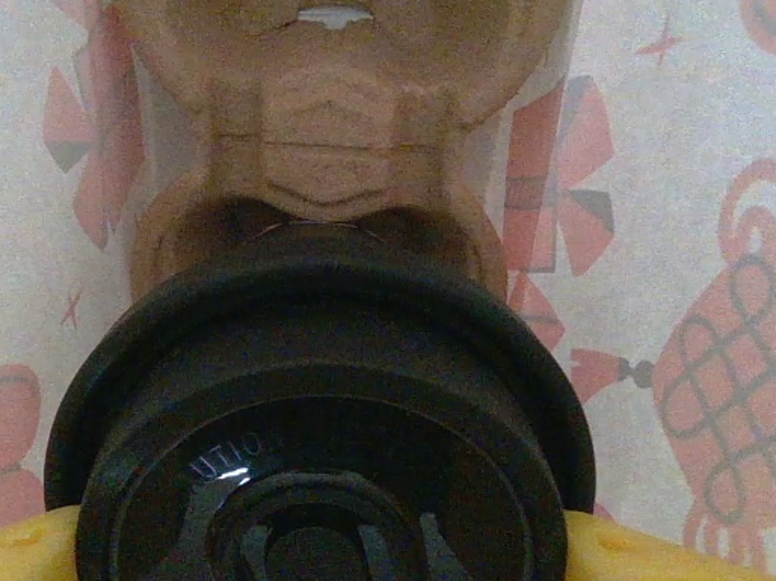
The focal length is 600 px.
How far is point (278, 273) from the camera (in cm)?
8.2
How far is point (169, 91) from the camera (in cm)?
14.7
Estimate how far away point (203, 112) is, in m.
0.146
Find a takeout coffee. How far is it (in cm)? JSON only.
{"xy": [316, 462], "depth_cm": 7.4}
